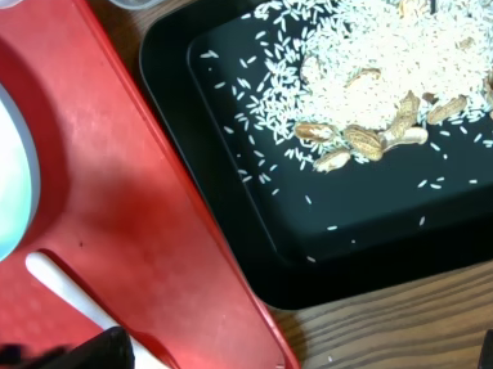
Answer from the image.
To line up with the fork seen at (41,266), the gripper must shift left.
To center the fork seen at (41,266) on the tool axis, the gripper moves 20.4 centimeters left and 11.2 centimeters down.
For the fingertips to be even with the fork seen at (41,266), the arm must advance 19.5 centimeters.
